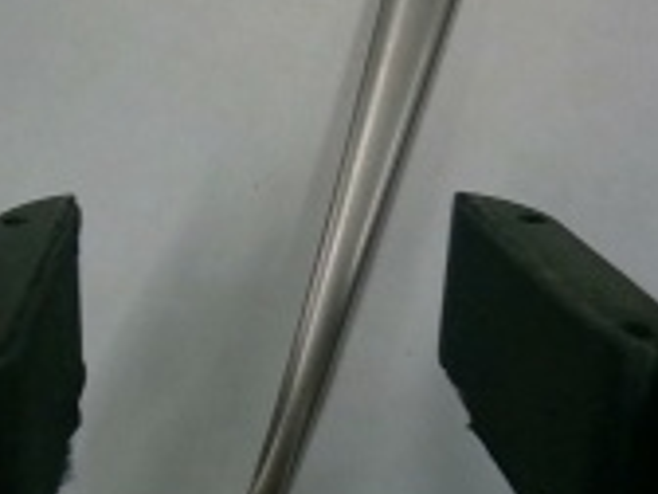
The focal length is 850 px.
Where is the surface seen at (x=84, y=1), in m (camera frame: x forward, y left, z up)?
(0.134, 0.040, 0.040)

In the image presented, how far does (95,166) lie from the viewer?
13.2 cm

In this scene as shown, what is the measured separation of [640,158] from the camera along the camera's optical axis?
14.1cm

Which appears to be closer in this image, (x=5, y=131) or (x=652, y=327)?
(x=652, y=327)

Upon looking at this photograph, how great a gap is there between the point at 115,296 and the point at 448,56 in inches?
2.57

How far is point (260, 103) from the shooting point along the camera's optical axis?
135 millimetres

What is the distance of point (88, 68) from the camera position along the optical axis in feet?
0.437

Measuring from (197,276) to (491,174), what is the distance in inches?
1.91

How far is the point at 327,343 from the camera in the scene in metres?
0.132

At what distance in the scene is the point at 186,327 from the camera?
130 mm

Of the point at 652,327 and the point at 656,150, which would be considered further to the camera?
the point at 656,150

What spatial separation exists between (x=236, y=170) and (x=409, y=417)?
0.150 feet

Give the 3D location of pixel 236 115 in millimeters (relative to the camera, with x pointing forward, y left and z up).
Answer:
(135, 15, 21)

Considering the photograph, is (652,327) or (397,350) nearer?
(652,327)

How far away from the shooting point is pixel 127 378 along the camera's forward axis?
0.129 m

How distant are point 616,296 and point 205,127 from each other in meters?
0.074

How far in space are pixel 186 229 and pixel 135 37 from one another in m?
0.033

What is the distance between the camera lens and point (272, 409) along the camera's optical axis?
13.0 cm

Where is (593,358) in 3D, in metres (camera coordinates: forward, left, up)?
(0.077, -0.022, -0.009)

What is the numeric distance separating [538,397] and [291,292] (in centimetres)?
5.4

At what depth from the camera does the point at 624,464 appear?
0.076 m
